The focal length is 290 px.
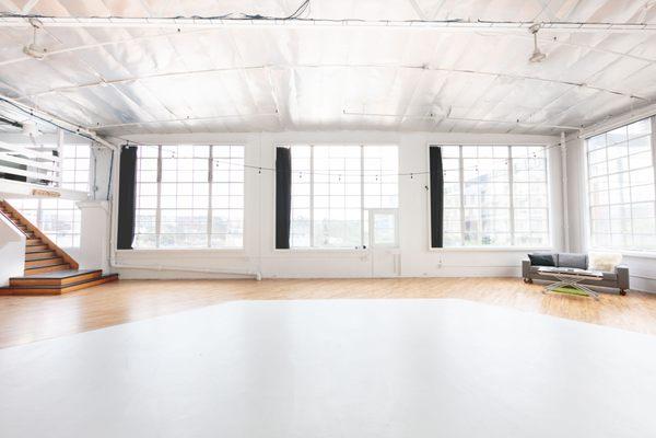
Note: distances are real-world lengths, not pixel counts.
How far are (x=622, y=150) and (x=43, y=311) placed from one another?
1119 centimetres

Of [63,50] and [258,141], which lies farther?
[258,141]

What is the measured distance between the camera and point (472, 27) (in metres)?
3.39

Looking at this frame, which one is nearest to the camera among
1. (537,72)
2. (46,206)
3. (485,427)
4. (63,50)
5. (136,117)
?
(485,427)

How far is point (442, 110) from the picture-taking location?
6172mm

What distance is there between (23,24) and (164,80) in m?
1.74

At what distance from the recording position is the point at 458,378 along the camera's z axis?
2.12m

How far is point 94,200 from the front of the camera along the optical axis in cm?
718

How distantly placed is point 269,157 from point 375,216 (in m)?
3.19

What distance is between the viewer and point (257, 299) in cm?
502

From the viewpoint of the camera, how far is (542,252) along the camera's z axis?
7.25 metres

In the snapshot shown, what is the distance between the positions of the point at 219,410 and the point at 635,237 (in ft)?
27.6

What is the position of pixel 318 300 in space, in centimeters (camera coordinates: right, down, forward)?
(-16, 137, 489)

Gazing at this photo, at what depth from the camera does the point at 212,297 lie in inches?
205

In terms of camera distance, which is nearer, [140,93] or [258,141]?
[140,93]

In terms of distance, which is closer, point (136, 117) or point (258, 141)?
point (136, 117)

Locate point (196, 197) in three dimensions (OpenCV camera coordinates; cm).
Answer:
(-347, -56, 768)

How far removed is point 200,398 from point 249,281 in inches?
203

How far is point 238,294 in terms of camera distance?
18.0 feet

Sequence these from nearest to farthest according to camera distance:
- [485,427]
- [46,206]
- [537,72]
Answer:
1. [485,427]
2. [537,72]
3. [46,206]

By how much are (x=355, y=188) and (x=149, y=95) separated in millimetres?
4948

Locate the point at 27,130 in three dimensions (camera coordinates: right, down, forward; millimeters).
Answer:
(-5782, -1696, 5621)

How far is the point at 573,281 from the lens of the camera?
5.44 m
